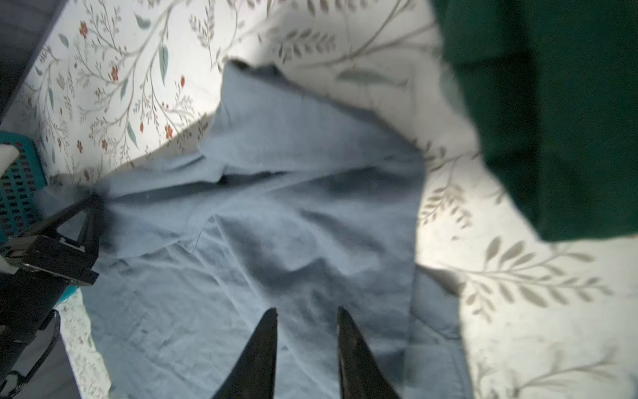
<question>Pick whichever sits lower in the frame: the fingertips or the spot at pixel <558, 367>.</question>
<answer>The spot at pixel <558, 367>.</answer>
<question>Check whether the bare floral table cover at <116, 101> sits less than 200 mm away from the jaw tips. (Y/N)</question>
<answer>N.</answer>
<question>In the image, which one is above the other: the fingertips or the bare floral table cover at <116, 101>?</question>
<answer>The bare floral table cover at <116, 101>.</answer>
